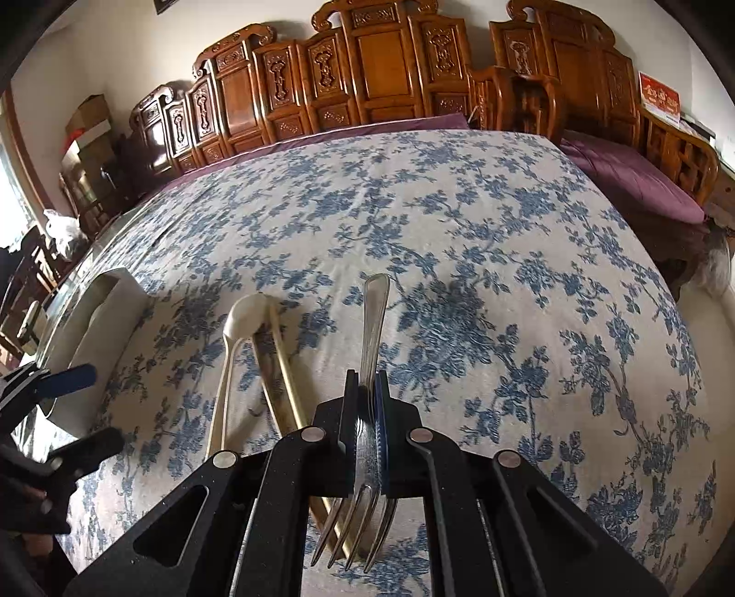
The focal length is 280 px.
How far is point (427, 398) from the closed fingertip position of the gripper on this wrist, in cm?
4.1

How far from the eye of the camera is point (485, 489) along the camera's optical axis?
2.49 inches

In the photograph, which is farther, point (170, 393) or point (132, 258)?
point (132, 258)

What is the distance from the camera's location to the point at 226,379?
18.0 cm

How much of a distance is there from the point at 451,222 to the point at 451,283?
0.081 m

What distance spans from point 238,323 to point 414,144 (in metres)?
0.393

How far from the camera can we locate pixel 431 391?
0.498 ft

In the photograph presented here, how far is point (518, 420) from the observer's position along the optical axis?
129mm

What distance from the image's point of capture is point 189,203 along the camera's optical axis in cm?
47.2

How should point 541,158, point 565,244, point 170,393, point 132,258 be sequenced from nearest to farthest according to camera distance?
point 170,393 < point 565,244 < point 541,158 < point 132,258

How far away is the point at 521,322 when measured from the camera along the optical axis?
16.7 centimetres

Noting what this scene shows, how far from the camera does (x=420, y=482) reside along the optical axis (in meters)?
0.066

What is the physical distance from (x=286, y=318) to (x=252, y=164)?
486 mm

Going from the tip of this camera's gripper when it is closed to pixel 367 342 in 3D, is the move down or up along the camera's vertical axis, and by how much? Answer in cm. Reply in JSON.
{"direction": "up", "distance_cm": 1.9}

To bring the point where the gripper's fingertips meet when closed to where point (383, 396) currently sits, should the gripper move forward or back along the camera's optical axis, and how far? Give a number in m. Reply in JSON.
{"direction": "back", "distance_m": 0.030}

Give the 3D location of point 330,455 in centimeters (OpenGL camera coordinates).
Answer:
(-1.0, -4.2, -7.4)

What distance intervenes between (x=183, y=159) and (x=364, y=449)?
69.83 inches

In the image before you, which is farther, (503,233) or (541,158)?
(541,158)

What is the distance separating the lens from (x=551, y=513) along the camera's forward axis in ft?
0.145

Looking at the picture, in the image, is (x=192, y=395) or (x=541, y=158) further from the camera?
(x=541, y=158)

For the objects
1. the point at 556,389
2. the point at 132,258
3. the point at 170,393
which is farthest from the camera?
the point at 132,258

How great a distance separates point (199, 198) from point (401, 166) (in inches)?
15.74

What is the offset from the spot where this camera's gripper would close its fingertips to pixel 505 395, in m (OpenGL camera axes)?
(0.077, -0.011, -0.011)

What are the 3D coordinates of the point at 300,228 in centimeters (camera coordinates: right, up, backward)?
(-7.1, 8.8, -29.0)

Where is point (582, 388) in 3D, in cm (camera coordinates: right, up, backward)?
(12.9, -4.7, -12.7)

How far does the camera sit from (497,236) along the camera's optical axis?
225 millimetres

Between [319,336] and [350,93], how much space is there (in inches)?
44.71
